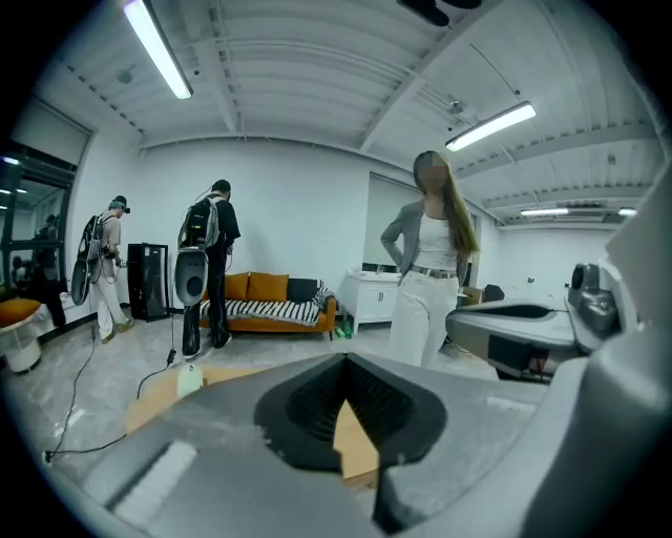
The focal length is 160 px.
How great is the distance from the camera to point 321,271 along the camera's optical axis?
225.7 centimetres

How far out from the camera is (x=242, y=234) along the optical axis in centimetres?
189.0

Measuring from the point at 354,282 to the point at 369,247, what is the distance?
2.453 feet

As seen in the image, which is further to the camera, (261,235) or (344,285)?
(344,285)

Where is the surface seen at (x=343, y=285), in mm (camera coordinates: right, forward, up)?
(56, 2363, -166)

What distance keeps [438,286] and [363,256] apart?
1.82 m

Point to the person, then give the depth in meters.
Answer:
(426, 274), 0.744 meters

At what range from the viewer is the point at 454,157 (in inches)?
72.49

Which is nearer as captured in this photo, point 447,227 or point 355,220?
point 447,227

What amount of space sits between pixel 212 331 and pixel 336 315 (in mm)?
1670

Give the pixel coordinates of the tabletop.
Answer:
[158,397]

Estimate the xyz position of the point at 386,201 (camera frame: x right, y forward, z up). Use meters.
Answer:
(0.788, 2.478, 1.234)

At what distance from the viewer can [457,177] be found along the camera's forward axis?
2.18 m

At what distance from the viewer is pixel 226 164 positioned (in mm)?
1673

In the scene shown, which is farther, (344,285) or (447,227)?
(344,285)

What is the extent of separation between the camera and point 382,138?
1.82m

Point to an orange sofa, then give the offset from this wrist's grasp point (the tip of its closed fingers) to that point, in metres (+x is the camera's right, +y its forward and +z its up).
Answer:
[267, 294], offset (-0.904, 1.730, -0.199)

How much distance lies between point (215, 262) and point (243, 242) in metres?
0.80

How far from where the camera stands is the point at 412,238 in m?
0.80

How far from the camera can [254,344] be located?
150.5 cm
